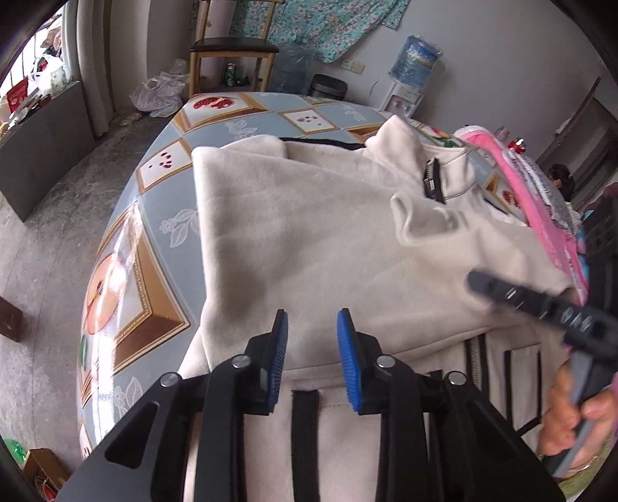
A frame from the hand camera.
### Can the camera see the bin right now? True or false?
true

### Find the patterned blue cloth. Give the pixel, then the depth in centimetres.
(166, 216), 16.7 cm

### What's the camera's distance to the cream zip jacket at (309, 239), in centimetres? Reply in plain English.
Its depth is about 17.1 cm.

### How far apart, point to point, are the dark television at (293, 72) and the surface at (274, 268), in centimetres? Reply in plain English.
There isn't a dark television in this view.

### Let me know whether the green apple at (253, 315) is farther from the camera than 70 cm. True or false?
I can't answer that: there isn't a green apple in the photo.

